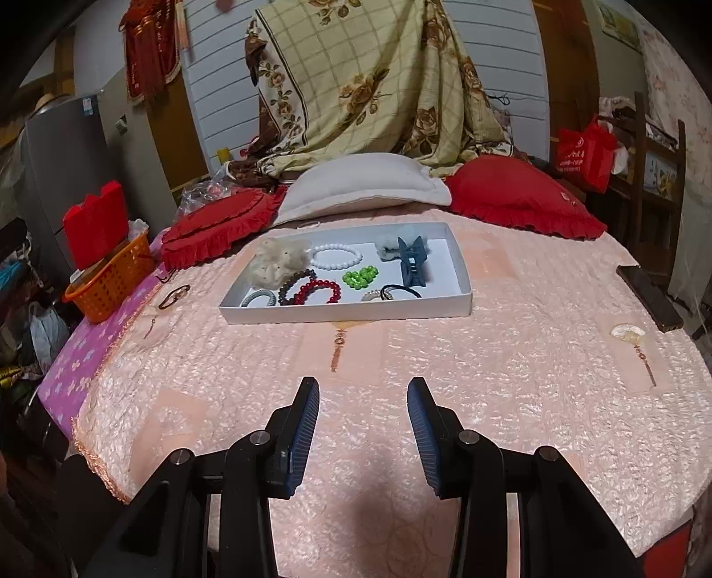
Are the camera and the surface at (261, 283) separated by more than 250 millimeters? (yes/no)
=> Yes.
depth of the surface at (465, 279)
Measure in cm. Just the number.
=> 32.4
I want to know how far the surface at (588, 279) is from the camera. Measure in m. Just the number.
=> 0.318
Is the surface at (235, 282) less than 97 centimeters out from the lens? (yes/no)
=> Yes.
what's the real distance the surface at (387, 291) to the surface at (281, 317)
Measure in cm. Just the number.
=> 14.2
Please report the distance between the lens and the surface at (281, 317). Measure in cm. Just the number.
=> 34.4
